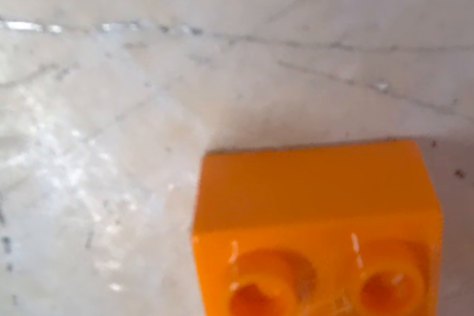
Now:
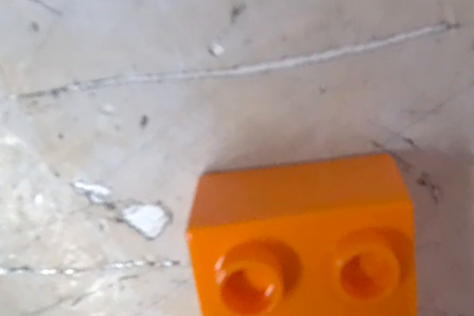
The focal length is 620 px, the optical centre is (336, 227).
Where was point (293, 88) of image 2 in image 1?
out of view
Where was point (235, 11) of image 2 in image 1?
out of view
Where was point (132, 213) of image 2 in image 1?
out of view
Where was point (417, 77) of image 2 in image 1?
out of view
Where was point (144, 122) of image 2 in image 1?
out of view
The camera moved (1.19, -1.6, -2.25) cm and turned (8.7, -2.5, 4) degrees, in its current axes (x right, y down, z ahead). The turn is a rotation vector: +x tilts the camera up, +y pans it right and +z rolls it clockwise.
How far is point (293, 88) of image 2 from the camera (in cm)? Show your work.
In image 1: out of view, so can't triangulate
Depth by eye ≈ 9.8 cm
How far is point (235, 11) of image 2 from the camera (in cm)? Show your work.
In image 1: out of view, so can't triangulate
Depth by eye ≈ 9.2 cm
